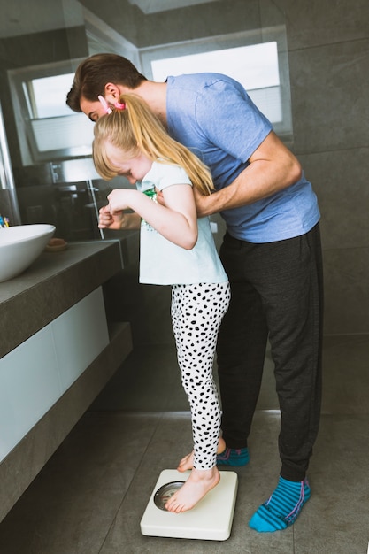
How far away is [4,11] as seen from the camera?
205 centimetres

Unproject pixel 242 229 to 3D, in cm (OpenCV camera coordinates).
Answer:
(17, -14, 152)

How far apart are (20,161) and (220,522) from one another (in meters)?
1.57

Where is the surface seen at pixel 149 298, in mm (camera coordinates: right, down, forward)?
(-150, 94, 2281)

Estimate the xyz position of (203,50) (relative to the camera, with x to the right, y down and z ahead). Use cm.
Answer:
(7, -87, 203)

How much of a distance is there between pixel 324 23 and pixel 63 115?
1.16 m

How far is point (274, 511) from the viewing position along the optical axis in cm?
152

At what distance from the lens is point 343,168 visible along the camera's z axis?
244 centimetres

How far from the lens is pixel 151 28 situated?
6.72 feet

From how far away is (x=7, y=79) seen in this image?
2107mm

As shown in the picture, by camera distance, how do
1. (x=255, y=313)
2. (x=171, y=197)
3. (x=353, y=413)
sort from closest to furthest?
1. (x=171, y=197)
2. (x=255, y=313)
3. (x=353, y=413)

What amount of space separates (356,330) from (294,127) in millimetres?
1012

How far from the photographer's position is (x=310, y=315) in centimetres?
149

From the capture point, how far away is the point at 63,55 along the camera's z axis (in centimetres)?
213

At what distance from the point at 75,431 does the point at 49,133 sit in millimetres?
1242

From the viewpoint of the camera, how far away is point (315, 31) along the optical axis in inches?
87.5

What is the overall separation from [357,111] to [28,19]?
144 centimetres

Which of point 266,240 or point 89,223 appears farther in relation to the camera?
point 89,223

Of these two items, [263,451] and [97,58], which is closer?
[97,58]

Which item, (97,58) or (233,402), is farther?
(233,402)

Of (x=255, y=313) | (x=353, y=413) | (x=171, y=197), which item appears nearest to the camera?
(x=171, y=197)

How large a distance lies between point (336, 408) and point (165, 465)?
731mm

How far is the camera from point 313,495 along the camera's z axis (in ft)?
5.32
